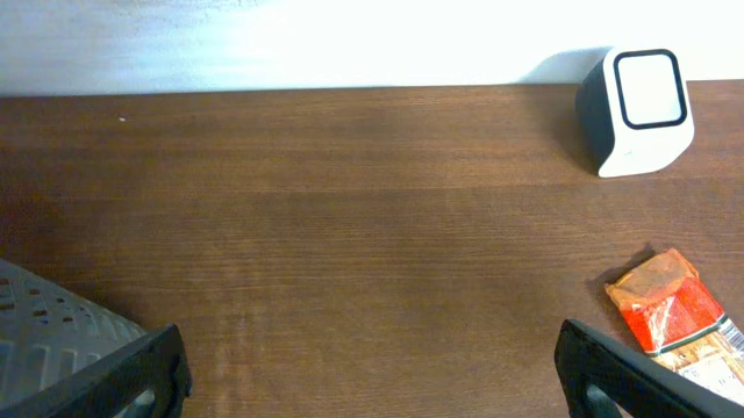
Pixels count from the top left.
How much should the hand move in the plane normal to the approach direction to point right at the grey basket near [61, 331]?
Left: 18.2 cm, down: 8.7 cm.

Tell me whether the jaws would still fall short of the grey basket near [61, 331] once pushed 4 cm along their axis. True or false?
True.

